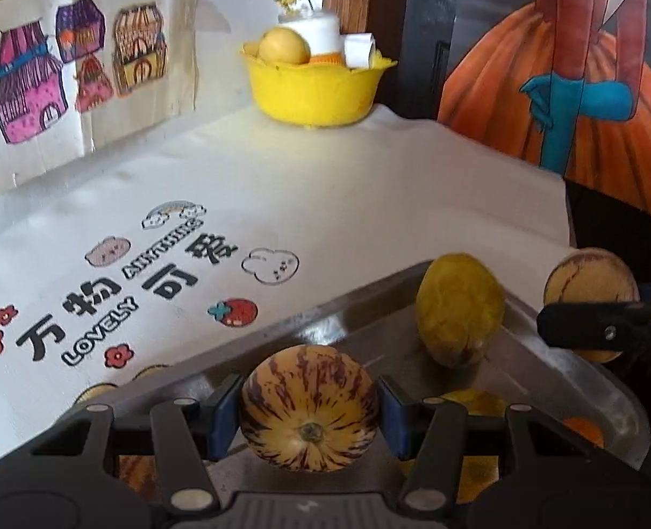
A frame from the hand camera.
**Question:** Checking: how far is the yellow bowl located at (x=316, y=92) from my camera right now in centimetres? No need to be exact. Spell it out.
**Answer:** forty-six centimetres

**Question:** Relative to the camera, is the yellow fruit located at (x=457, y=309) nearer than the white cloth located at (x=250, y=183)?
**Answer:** yes

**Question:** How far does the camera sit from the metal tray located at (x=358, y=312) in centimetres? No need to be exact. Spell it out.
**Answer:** twenty-five centimetres

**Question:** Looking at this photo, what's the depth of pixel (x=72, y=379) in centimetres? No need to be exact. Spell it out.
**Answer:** nineteen centimetres

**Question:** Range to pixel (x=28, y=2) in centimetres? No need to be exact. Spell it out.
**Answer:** twenty-two centimetres

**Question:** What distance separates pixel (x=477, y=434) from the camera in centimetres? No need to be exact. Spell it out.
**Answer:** nine centimetres

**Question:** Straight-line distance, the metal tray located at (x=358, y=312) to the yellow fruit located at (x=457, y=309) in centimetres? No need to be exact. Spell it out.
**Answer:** six centimetres

